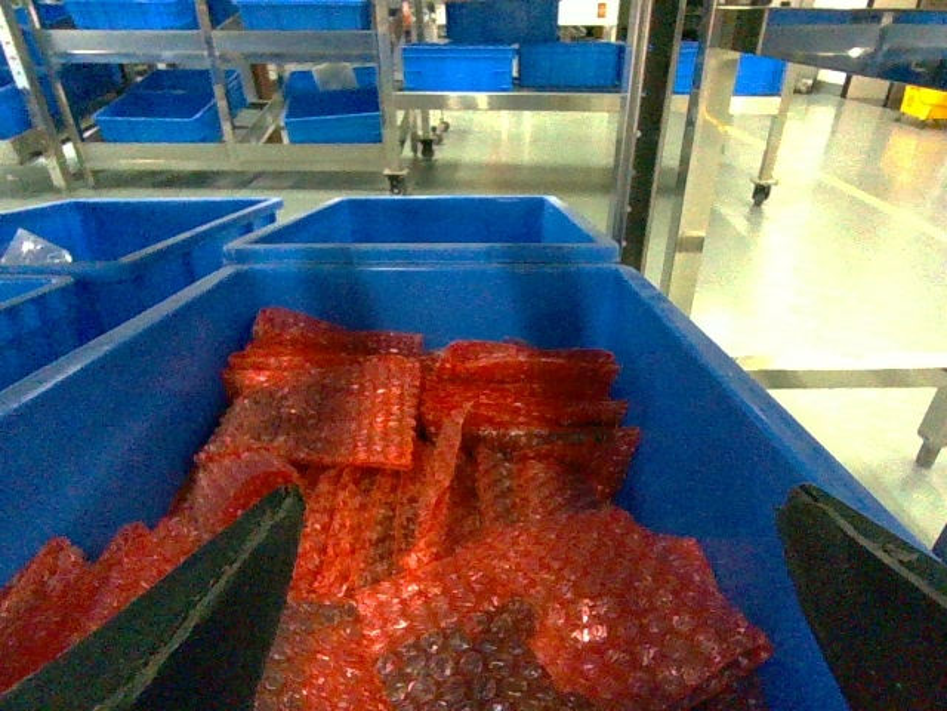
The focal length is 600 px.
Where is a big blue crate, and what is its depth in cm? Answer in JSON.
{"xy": [352, 230], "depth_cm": 93.5}
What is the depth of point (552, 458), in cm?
41.2
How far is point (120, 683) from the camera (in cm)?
6.0
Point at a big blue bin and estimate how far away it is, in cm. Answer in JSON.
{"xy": [104, 430], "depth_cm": 30.9}
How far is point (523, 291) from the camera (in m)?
0.514
